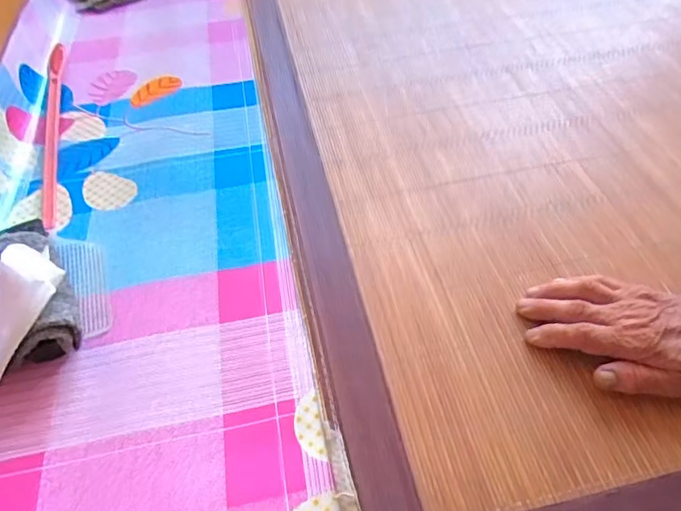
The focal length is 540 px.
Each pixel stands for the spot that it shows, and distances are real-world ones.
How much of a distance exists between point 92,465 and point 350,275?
24.8 centimetres

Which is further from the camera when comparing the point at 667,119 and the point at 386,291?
the point at 667,119

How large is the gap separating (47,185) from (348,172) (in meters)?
0.330

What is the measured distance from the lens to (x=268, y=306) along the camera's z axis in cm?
46.6

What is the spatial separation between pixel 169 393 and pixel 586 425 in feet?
1.018

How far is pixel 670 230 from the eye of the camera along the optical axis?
0.490 metres

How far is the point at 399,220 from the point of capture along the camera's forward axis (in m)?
0.527

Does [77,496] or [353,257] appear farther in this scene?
[353,257]

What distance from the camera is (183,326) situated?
458 mm

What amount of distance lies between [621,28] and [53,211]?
0.771 m

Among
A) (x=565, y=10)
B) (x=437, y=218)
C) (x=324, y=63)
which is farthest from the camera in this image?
(x=565, y=10)

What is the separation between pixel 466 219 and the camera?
20.26 inches

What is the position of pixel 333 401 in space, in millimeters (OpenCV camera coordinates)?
(-5, 109, 399)

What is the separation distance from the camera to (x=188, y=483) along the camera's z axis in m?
0.372

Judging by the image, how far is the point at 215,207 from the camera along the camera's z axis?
55.1 cm

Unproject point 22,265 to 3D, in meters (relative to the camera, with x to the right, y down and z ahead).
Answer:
(-0.239, 0.008, 0.410)

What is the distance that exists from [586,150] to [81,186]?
54.6 centimetres

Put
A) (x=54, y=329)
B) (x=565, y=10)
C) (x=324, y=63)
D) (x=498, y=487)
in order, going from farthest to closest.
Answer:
1. (x=565, y=10)
2. (x=324, y=63)
3. (x=54, y=329)
4. (x=498, y=487)

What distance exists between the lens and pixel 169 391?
417 mm

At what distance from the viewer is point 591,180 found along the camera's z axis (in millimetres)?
536

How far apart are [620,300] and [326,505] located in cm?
26.7

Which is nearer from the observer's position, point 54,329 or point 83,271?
point 54,329

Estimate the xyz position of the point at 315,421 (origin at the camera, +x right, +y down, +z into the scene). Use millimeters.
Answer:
(-18, 123, 393)
